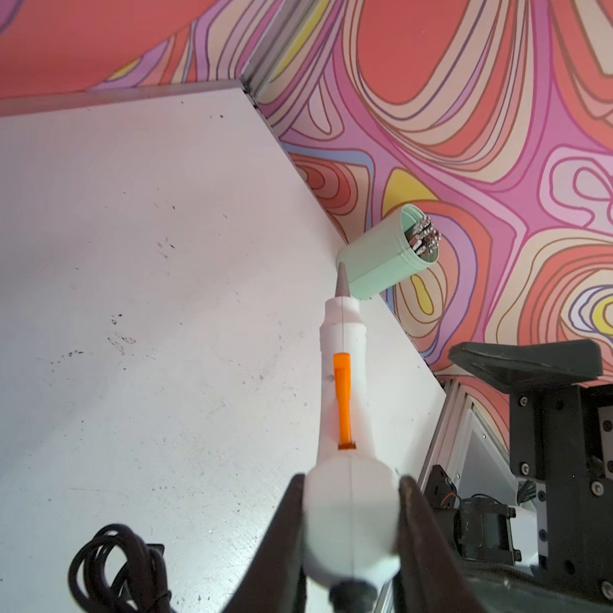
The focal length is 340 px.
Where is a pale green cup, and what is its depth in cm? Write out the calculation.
Pixel: (378, 254)
Edge pixels: (374, 227), (401, 280)
Span in the image = √((401 − 374)² + (280 − 227)²) = 59 px
True span ≈ 9.8 cm
Distance from the camera = focal length × true span / span in the image = 340 × 9.8 / 59 = 56.5 cm
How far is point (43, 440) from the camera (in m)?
0.298
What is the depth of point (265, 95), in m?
0.688
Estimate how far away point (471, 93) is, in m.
0.522
